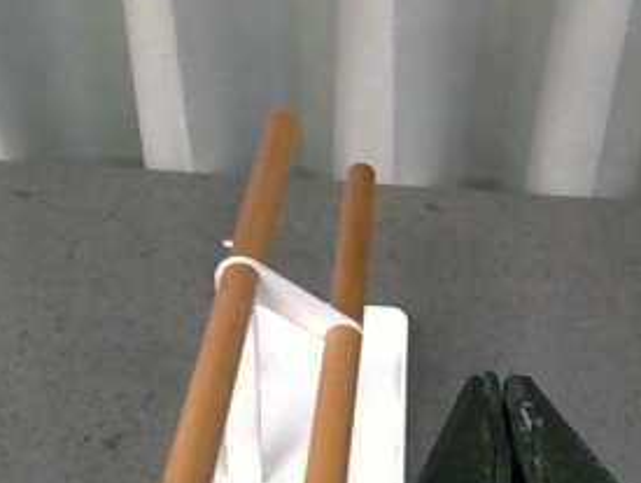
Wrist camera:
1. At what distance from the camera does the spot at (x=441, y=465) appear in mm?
82mm
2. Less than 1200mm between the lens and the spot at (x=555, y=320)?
yes
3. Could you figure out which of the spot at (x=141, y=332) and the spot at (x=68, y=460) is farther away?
the spot at (x=141, y=332)
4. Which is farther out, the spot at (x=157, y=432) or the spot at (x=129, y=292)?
the spot at (x=129, y=292)
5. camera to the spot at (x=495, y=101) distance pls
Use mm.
648mm
